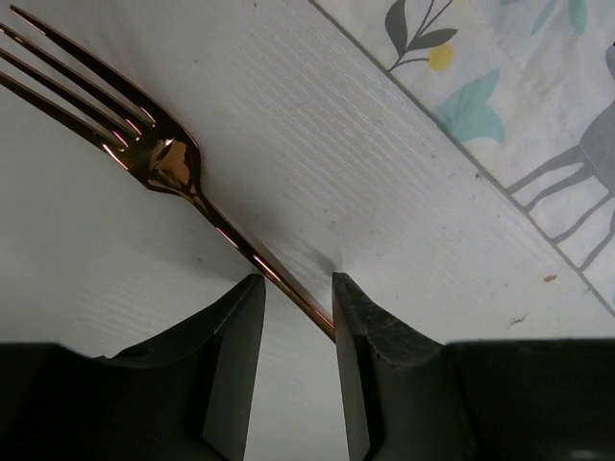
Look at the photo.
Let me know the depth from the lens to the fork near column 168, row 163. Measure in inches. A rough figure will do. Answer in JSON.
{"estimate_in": 5}
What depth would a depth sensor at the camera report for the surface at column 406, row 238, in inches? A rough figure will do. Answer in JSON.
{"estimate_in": 6}
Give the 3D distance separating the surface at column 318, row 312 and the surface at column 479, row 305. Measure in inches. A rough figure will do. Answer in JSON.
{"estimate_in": 3}
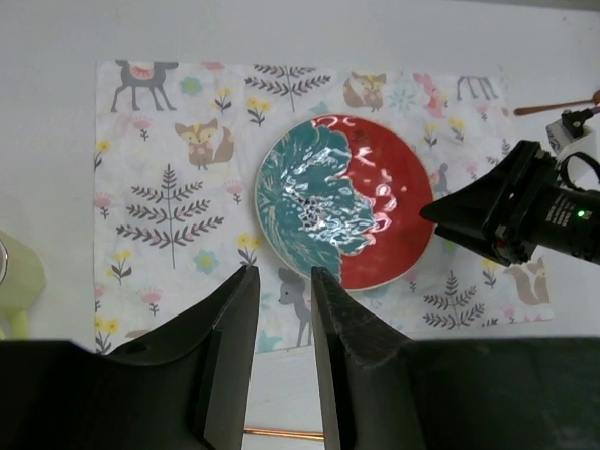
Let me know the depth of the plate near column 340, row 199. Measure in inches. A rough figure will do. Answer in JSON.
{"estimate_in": 19}
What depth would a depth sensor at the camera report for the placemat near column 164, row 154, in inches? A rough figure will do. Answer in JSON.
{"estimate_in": 18}
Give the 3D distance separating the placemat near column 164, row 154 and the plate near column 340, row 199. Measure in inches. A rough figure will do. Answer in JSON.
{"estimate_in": 8}
